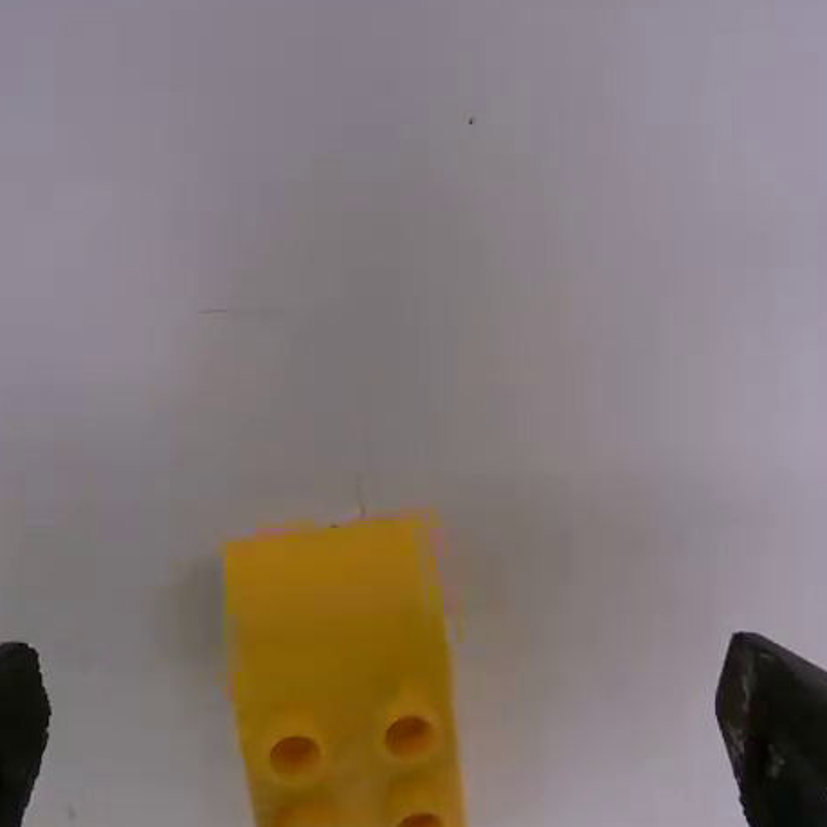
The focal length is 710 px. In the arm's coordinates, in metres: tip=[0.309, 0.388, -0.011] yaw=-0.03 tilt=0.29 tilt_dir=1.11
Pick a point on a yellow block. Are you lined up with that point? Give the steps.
Yellow block: pixel (345, 649)
Going straight down, the gripper lands at: (378, 679)
Gap right in the image ~ -0.005 m
Gap up in the image ~ 0.005 m
Image right, in the arm's axes = (cos(yaw), sin(yaw)) = (cos(-0.03), sin(-0.03)) = (1.000, -0.030)
Image up, in the arm's axes = (-sin(yaw), cos(yaw)) = (0.030, 1.000)
Move = gap right * image right + gap up * image up = -0.005 * (1.000, -0.030) + 0.005 * (0.030, 1.000) = (-0.005, 0.005) m
New position = tip + move = (0.309, 0.388) + (-0.005, 0.005) = (0.304, 0.393) m
Distance to move = sqrt((-0.005)**2 + 0.005**2) = 0.007 m
Lined up (within 0.02 m)? 0.007 < 0.02, so yes
